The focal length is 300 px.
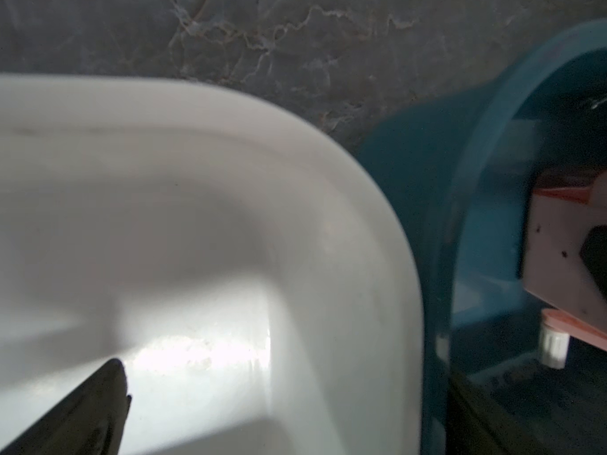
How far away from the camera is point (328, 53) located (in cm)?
11.3

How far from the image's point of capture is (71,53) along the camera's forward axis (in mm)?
80

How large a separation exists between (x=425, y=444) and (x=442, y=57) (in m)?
0.136

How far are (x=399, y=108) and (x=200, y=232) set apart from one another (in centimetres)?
9.7

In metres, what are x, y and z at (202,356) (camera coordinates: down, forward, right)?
(0.047, 0.114, -0.040)

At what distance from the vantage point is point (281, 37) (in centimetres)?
10.5

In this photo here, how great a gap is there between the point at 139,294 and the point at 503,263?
0.590 feet

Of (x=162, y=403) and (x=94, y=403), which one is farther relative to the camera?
(x=162, y=403)

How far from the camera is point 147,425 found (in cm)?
11.1

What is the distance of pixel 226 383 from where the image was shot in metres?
0.121

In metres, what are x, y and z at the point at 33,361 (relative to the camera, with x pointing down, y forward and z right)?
(0.041, 0.090, -0.088)

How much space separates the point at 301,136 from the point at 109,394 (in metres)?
0.092

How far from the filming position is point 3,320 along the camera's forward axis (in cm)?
8.4

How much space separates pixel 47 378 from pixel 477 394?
127mm

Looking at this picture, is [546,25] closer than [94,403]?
No

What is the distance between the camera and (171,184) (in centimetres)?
9.6

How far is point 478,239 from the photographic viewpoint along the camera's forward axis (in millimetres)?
164

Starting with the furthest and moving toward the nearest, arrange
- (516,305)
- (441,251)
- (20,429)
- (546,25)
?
(516,305) > (546,25) > (20,429) > (441,251)

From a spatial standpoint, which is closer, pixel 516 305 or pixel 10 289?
pixel 10 289

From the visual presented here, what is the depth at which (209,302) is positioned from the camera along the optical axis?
0.111 metres

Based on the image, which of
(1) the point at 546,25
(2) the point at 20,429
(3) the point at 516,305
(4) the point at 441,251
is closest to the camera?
(4) the point at 441,251

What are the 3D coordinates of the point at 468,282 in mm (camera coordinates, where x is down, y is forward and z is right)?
(26, 167, 84)

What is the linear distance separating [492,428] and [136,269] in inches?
4.08
